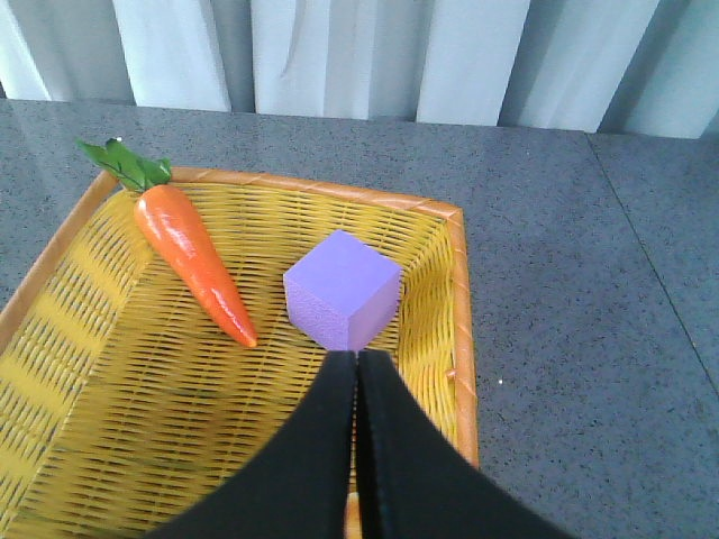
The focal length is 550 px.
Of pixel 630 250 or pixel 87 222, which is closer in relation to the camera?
pixel 87 222

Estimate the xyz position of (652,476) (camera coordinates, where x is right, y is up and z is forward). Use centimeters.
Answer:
(20.2, -15.0, 38.1)

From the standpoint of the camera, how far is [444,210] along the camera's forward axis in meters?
0.449

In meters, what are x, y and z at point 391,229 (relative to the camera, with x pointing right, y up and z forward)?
(0.029, 0.022, 0.456)

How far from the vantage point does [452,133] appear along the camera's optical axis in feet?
2.069

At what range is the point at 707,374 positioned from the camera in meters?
0.440

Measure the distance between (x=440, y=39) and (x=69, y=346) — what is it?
43.7 centimetres

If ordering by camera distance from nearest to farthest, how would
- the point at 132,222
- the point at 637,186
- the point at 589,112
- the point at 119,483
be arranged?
the point at 119,483 → the point at 132,222 → the point at 637,186 → the point at 589,112

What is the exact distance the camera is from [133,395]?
1.243ft

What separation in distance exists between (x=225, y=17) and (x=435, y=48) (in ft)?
0.701

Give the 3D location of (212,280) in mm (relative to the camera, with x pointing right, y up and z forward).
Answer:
(-106, -17, 409)

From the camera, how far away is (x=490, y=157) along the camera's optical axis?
1.986ft

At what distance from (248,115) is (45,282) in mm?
321

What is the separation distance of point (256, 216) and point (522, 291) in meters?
0.237

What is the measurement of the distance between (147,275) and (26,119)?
278mm

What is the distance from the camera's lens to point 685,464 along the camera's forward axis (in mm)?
389

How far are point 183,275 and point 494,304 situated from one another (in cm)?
25.4

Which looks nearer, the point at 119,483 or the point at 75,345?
the point at 119,483

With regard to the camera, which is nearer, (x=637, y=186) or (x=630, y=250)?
(x=630, y=250)

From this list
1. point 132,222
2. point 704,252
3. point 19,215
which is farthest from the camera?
point 704,252

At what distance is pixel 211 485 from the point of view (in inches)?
13.56

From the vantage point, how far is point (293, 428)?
82mm

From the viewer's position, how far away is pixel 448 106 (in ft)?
2.050
